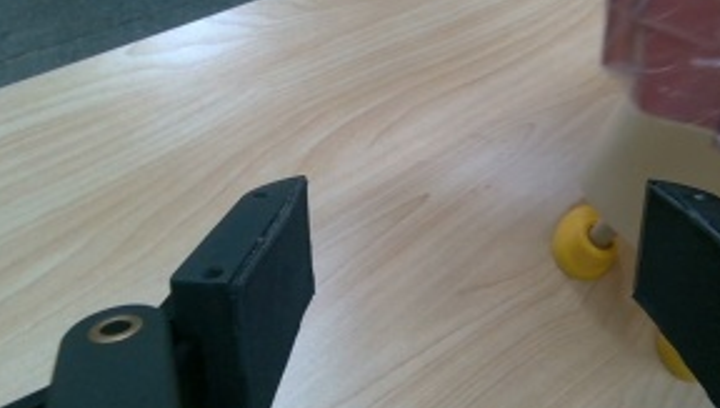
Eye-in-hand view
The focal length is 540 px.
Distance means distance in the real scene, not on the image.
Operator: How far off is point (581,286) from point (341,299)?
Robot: Roughly 13.7 cm
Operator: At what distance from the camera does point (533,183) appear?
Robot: Roughly 33.3 cm
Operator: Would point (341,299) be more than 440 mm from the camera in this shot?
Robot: No
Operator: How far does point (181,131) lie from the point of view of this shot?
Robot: Roughly 32.8 cm
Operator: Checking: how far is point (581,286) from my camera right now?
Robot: Roughly 30.1 cm
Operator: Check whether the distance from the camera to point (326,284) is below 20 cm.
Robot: No
